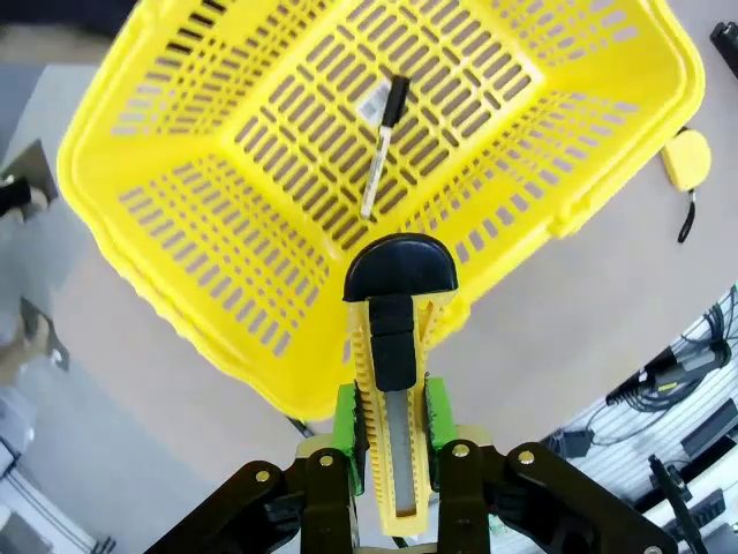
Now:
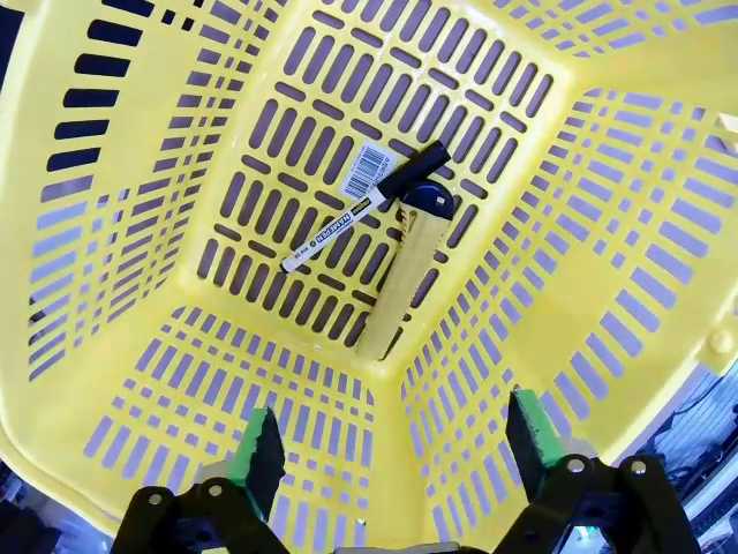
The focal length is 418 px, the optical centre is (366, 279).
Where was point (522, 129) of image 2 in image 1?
[497, 107]
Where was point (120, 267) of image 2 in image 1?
[195, 95]
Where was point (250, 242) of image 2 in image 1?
[281, 126]
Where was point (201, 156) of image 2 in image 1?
[272, 52]
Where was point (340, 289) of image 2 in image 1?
[333, 181]
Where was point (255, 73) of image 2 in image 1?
[326, 13]
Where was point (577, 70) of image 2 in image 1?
[548, 77]
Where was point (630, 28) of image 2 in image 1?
[577, 44]
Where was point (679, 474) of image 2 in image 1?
hidden
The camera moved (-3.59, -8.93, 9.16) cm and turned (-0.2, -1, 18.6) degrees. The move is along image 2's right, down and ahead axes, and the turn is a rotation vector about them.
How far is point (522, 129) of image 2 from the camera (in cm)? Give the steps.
Same point in image 1: (497, 107)
Lens distortion: too large to triangulate
Estimated depth ~ 25.9 cm
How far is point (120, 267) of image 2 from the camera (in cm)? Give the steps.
Same point in image 1: (195, 95)
Lens distortion: too large to triangulate
Estimated depth ~ 20.1 cm
